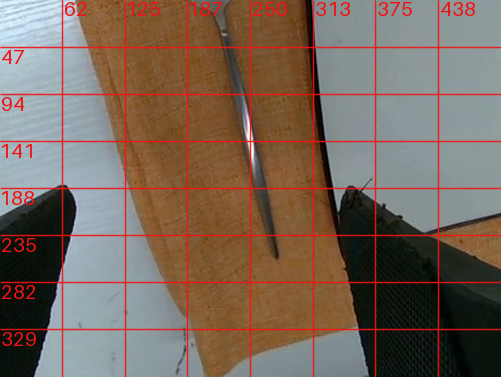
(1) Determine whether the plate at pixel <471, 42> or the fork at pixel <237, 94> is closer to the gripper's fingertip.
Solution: the fork
